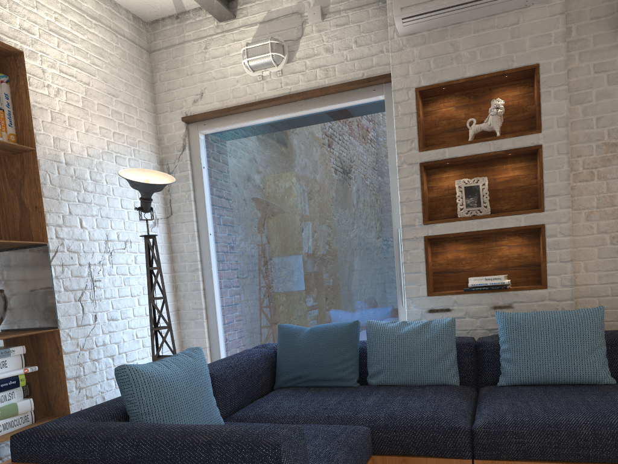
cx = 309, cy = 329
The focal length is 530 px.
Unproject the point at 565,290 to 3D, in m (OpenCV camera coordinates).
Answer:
(1.47, -0.23, 3.01)

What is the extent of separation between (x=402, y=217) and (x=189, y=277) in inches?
67.1

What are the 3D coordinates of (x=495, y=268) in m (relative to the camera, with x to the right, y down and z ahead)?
(1.17, -0.38, 3.29)

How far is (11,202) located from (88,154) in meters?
0.95

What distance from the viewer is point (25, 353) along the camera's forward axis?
101 inches

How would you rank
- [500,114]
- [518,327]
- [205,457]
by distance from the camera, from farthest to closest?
[500,114], [518,327], [205,457]

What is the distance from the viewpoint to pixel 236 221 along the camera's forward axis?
3954 millimetres

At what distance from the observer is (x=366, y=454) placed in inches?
87.9

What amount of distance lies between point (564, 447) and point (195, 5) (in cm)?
368

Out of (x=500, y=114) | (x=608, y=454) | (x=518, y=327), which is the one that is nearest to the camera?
(x=608, y=454)

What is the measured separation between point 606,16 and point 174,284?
128 inches

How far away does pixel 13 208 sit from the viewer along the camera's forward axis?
2.48 meters

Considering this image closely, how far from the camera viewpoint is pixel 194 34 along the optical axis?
3779mm

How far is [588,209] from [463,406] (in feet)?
4.96

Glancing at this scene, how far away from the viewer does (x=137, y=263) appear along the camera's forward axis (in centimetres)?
368

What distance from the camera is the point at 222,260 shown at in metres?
4.04

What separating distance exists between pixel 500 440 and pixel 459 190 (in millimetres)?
1679

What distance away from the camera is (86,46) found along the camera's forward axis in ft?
10.8

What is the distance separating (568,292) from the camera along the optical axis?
3.01m

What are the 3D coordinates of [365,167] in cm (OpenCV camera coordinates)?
(38, -111, 358)

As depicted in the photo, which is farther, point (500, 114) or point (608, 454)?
point (500, 114)

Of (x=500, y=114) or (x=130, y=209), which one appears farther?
(x=130, y=209)

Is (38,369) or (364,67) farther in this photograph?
(364,67)
